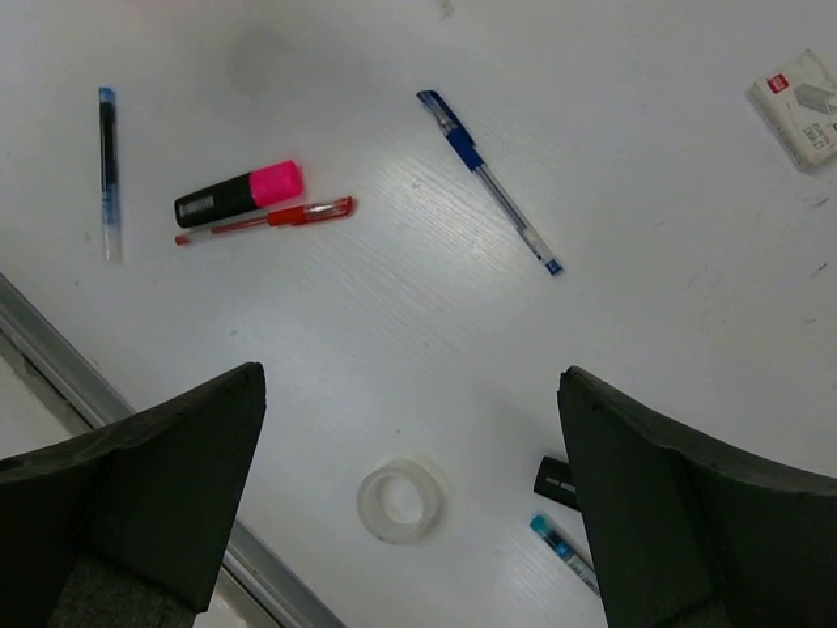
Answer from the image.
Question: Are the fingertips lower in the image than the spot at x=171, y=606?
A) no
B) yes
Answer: A) no

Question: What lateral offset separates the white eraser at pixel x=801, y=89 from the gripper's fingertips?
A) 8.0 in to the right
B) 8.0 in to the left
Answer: A) 8.0 in to the right

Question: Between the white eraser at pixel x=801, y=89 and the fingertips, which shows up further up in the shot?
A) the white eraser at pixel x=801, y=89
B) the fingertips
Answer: A) the white eraser at pixel x=801, y=89

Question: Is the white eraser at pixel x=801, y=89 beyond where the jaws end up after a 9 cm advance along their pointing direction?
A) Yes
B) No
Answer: A) Yes

